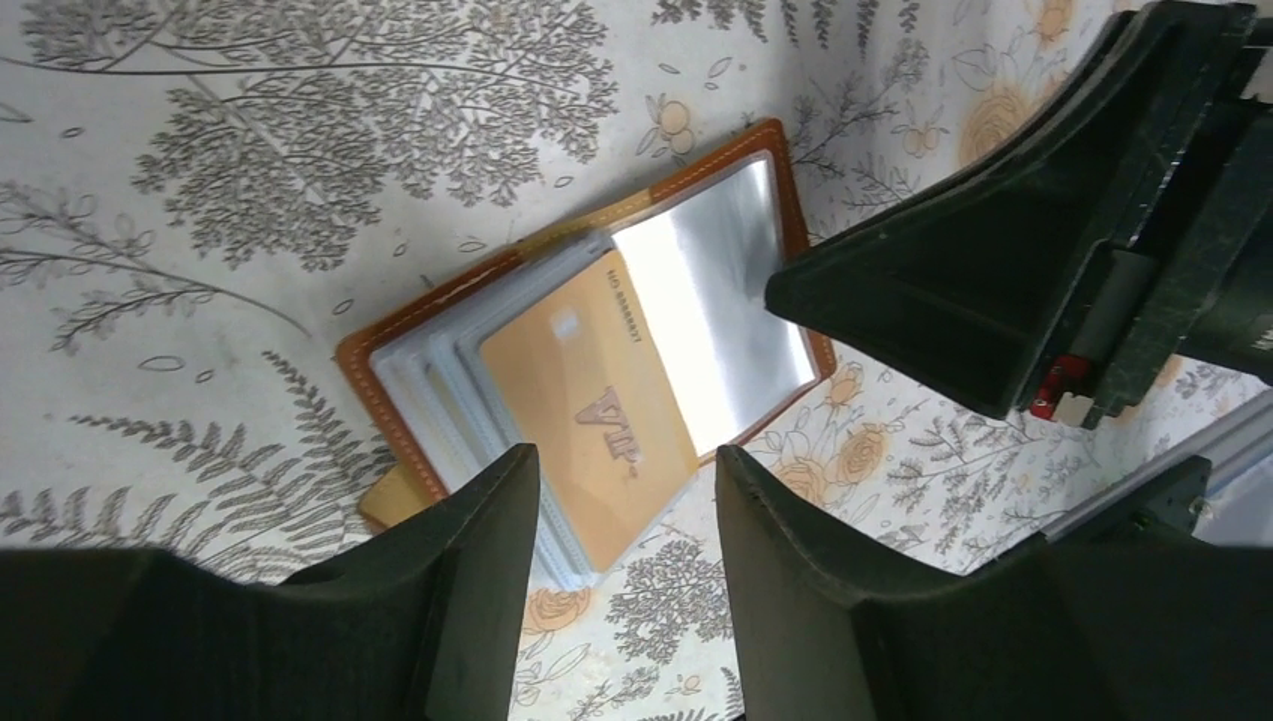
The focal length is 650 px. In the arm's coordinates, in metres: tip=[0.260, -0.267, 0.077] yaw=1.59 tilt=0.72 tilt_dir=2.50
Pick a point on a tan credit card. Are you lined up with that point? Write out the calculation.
Tan credit card: at (572, 356)
Spot straight below the gripper: (566, 395)
Gap right in the picture ≈ 0.003 m
Gap up in the picture ≈ 0.010 m
Picture right, in the arm's axes = (cos(yaw), sin(yaw)) = (cos(1.59), sin(1.59)) = (-0.019, 1.000)
Picture up, in the arm's axes = (-sin(yaw), cos(yaw)) = (-1.000, -0.019)
Move = gap right × picture right + gap up × picture up = 0.003 × (-0.019, 1.000) + 0.010 × (-1.000, -0.019) = (-0.010, 0.003) m
New position = tip + move = (0.260, -0.267) + (-0.010, 0.003) = (0.250, -0.264) m
Length of the move = √((-0.010)² + 0.003²) = 0.010 m
Lined up (within 0.02 m)? 0.010 < 0.02, so yes
